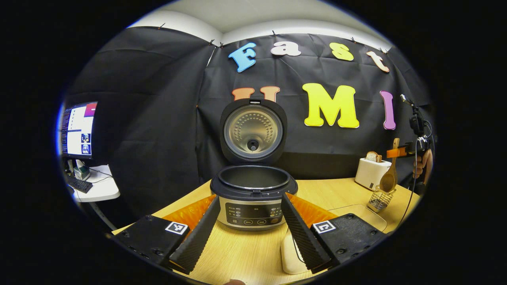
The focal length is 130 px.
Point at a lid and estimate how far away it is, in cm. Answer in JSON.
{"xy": [254, 118], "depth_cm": 37.5}
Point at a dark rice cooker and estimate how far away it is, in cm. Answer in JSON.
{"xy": [250, 133], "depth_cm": 39.5}
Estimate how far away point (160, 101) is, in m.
0.585
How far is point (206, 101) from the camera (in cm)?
77.5
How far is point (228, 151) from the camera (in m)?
0.391
